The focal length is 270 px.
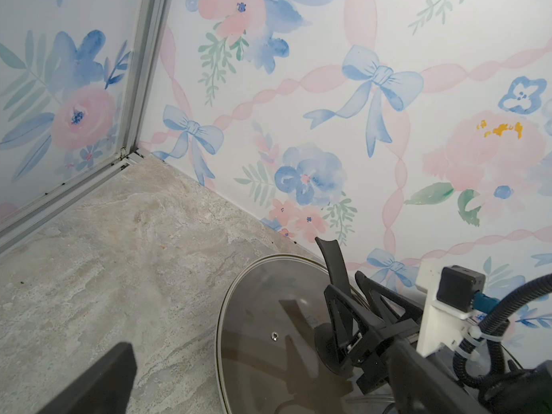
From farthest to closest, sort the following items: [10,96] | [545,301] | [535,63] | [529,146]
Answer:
[545,301] → [529,146] → [535,63] → [10,96]

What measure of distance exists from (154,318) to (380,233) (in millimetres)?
500

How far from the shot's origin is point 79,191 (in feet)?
1.490

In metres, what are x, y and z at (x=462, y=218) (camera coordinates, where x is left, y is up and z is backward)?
(-0.395, -0.022, -0.588)

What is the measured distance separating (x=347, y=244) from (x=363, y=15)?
0.444 m

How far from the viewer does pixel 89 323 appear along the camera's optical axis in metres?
0.331

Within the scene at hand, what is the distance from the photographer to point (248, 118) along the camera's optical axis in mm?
551

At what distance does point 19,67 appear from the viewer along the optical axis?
30.4 centimetres

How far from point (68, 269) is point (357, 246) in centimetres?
57.5

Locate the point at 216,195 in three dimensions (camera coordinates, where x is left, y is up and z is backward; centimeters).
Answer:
(14.2, 2.5, -62.1)

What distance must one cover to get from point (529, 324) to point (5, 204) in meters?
1.110

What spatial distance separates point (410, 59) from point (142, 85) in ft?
1.652

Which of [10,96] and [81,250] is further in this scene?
[81,250]

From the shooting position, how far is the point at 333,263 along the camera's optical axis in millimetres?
372

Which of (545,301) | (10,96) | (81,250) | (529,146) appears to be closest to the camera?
(10,96)

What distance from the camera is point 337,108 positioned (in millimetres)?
516

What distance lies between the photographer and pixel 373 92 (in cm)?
49.4

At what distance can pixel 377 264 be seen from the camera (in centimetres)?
68.2

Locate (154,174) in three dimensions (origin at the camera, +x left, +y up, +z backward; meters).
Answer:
(0.262, 0.065, -0.562)

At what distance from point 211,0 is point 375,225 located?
1.768ft

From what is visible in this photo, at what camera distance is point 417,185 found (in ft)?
1.864

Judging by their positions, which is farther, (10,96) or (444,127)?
(444,127)

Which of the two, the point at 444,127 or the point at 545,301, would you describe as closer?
the point at 444,127
